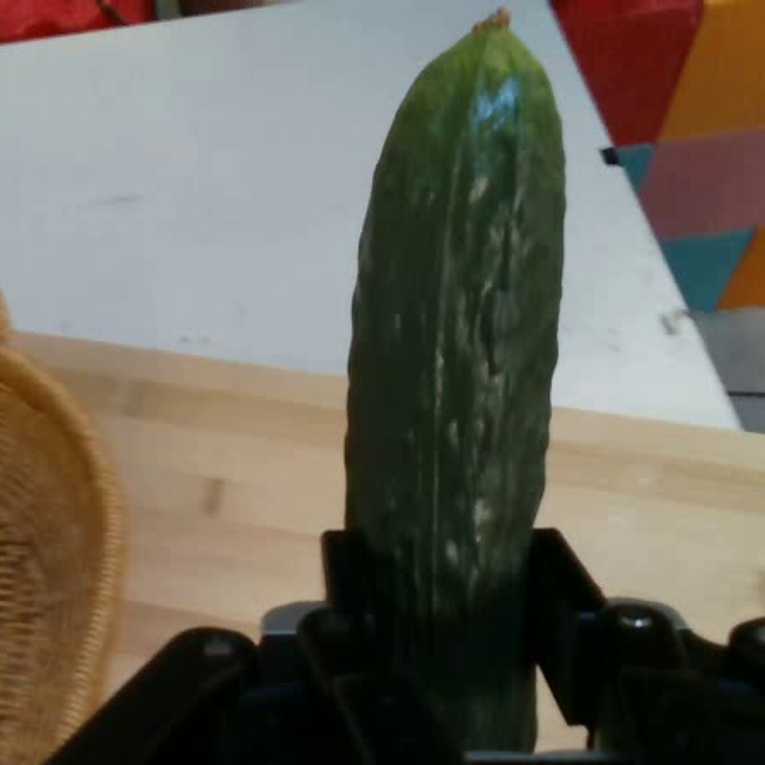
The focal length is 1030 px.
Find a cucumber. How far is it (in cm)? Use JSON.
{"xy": [455, 306], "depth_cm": 15.4}
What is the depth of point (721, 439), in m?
0.505
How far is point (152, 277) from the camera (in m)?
0.603
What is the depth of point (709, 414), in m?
0.519
